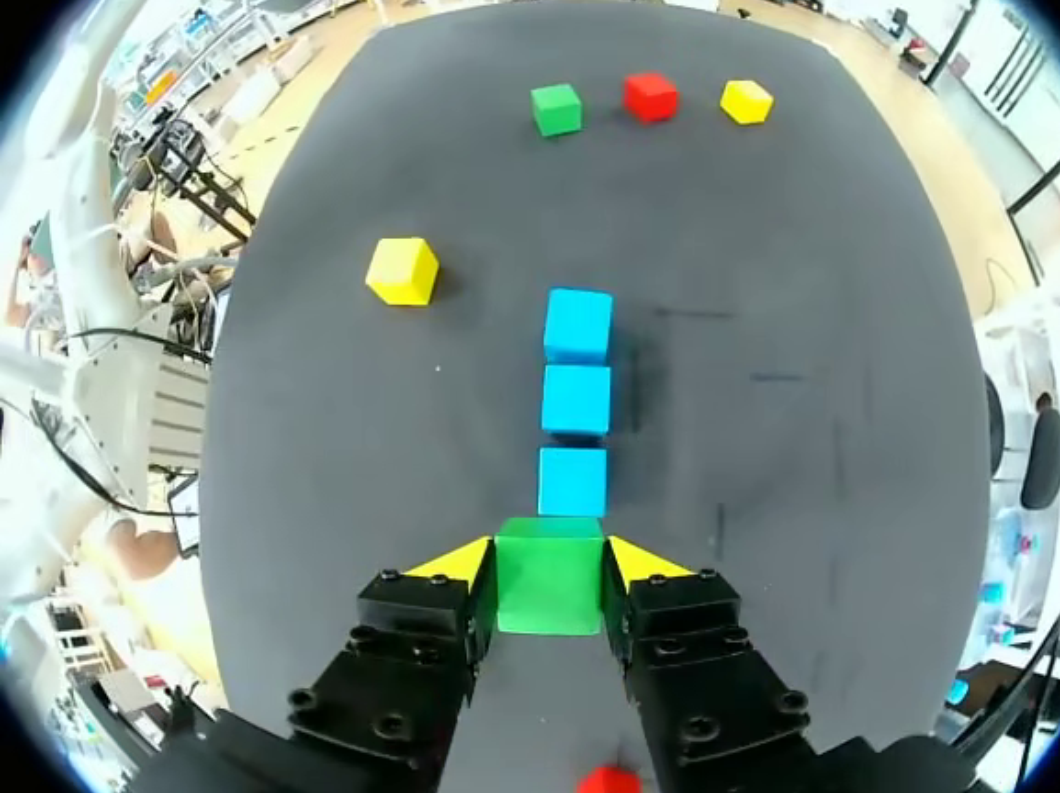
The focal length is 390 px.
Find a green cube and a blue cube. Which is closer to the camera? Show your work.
Green cube: pixel (557, 107), depth ~ 21.8 cm
Blue cube: pixel (577, 314), depth ~ 18.3 cm
Comparison: 18.3 < 21.8
Closer to the camera: blue cube
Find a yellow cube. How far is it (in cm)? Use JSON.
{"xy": [401, 272], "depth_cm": 19.3}
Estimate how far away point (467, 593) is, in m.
0.071
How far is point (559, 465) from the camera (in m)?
0.170
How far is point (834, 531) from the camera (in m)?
0.181
